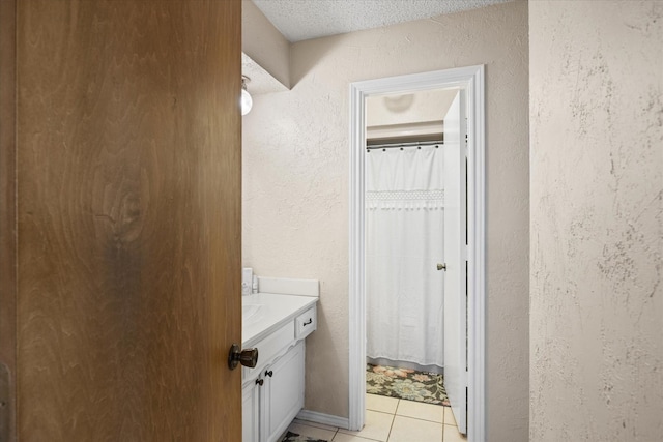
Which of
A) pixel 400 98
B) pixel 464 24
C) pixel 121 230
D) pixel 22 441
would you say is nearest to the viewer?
pixel 22 441

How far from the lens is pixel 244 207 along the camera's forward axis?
231 cm

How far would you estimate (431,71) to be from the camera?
6.31 ft

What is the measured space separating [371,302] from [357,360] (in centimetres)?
102

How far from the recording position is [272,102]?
7.36 ft

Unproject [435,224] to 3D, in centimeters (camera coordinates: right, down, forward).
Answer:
(87, 3, 289)

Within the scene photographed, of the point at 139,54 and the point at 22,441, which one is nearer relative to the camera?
the point at 22,441

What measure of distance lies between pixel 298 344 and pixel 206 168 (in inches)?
63.2

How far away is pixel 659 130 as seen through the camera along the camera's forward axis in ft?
1.50

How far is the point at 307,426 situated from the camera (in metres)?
2.09

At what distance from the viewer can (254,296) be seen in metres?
2.18

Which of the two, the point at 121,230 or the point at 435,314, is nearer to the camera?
the point at 121,230

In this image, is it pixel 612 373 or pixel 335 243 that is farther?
pixel 335 243

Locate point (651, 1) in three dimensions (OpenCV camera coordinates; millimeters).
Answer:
(434, -298, 471)

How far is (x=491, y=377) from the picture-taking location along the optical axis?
183 cm

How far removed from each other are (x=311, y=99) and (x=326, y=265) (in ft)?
3.38

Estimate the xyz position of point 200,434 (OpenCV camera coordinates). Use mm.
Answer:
(-270, 440, 716)

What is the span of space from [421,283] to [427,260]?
0.65ft

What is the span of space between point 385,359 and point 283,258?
1.47 metres

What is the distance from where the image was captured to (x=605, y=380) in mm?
594

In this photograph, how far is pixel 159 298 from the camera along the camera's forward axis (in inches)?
24.0

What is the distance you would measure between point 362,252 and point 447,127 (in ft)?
3.69

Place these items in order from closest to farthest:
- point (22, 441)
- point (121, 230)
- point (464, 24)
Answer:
point (22, 441) → point (121, 230) → point (464, 24)
